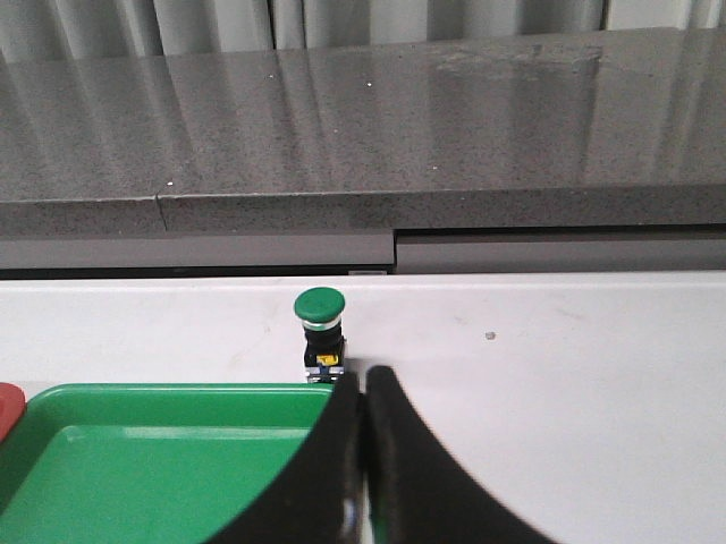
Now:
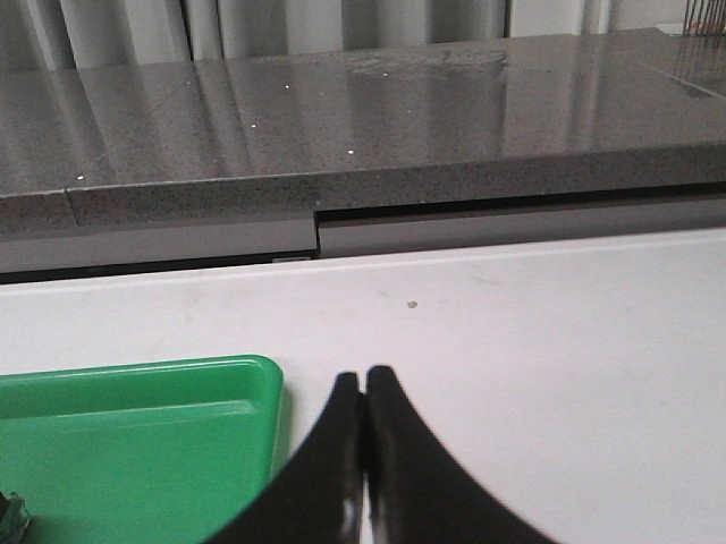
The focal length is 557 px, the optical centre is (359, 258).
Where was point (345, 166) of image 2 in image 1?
[429, 184]
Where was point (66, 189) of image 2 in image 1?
[157, 196]
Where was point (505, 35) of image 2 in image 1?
[601, 27]
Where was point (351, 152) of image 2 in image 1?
[435, 168]
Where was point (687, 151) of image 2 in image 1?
out of view
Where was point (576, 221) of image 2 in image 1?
[675, 252]
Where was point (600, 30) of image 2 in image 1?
[709, 23]
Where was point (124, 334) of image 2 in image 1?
[206, 343]
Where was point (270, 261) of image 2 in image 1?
[346, 273]
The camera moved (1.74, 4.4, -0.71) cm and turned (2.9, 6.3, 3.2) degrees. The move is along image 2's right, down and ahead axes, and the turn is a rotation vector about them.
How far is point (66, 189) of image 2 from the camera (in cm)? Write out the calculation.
In image 1: (157, 196)
Lens distortion: small
Corrected for the turn = (157, 196) rotated by (-2.9, -6.3, -3.2) degrees = (83, 236)
Disparity in y = 236 - 189 = 47 px
Pixels from centre = 236 - 258 = -22 px
Depth = (focal length * move down - pixels from centre * move ahead) / disparity = (557 * 4.4 - (-22) * (-0.71)) / 47 = (2450.8 - 15.62) / 47 = 2435.18 / 47 = 51.8 cm
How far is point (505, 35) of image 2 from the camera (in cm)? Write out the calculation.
In image 1: (601, 27)
Lens distortion: small
Corrected for the turn = (601, 27) rotated by (-2.9, -6.3, -3.2) degrees = (516, 57)
Disparity in y = 57 - 35 = 22 px
Pixels from centre = 57 - 258 = -201 px
Depth = (focal length * move down - pixels from centre * move ahead) / disparity = (557 * 4.4 - (-201) * (-0.71)) / 22 = (2450.8 - 142.71) / 22 = 2308.09 / 22 = 104.9 cm
